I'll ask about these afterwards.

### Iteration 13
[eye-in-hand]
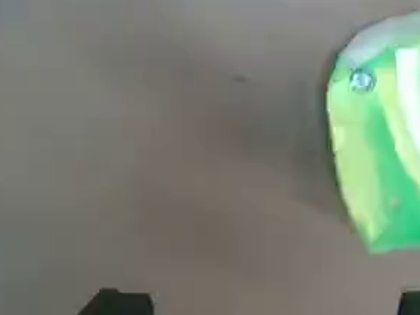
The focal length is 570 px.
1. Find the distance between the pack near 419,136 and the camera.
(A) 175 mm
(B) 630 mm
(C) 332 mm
C
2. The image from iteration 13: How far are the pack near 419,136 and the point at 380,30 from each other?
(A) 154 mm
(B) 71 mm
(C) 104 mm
B
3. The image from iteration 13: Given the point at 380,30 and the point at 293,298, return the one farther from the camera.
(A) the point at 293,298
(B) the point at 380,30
A

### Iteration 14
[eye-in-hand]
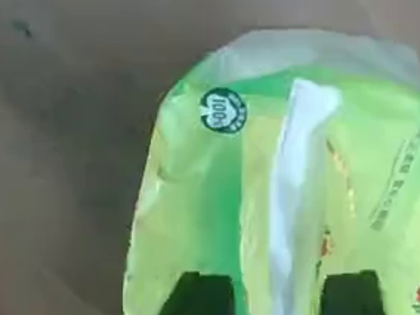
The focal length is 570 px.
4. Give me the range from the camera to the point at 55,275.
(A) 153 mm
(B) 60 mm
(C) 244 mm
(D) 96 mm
C

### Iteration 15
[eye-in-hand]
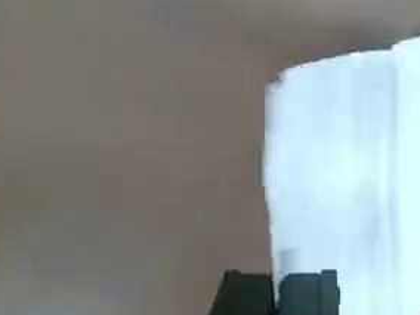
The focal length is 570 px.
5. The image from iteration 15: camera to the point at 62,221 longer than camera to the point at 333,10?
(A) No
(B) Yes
B

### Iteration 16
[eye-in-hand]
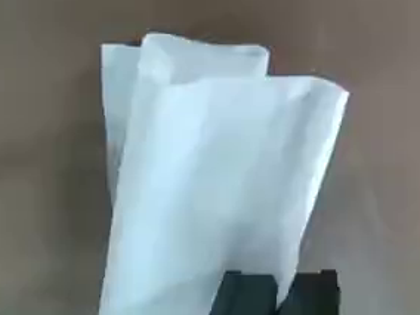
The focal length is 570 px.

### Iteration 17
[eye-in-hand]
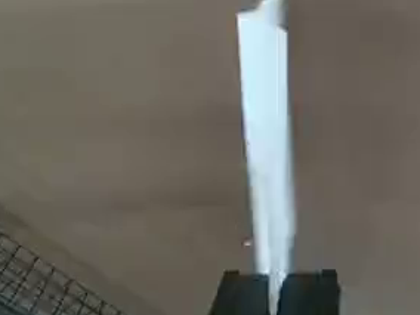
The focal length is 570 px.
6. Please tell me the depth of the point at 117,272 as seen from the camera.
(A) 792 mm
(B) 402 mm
B
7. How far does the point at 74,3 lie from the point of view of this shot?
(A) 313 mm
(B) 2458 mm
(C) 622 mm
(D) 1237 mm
A
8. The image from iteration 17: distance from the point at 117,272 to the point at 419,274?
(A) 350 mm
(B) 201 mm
B
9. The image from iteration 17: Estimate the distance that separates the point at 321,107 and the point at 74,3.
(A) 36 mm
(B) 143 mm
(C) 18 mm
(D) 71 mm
B
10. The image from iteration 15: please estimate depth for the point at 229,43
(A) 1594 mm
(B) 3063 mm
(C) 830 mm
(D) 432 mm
D
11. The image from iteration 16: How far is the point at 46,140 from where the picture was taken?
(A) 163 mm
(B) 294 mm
A
